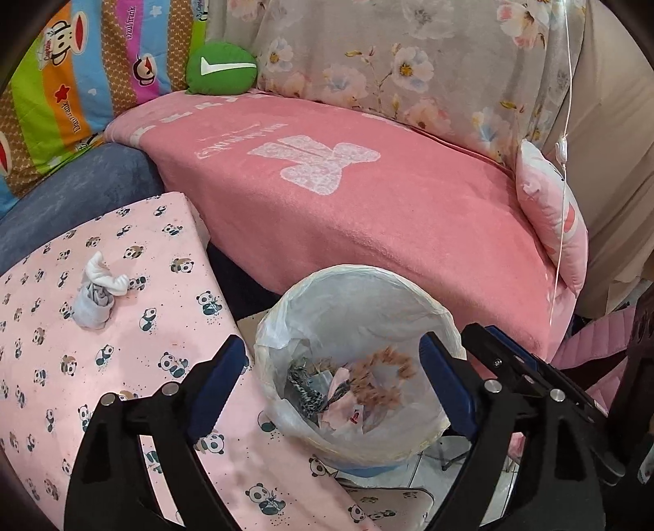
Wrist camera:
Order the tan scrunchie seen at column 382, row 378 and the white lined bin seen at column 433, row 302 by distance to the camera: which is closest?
the white lined bin
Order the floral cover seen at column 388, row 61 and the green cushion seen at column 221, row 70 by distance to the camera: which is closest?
the floral cover
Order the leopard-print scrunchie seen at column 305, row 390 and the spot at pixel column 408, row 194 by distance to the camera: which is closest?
the leopard-print scrunchie seen at column 305, row 390
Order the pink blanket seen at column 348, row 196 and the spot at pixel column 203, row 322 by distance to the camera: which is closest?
the spot at pixel column 203, row 322
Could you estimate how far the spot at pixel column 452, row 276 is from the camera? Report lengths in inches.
13.2 inches
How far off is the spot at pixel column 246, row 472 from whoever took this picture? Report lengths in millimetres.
161 millimetres
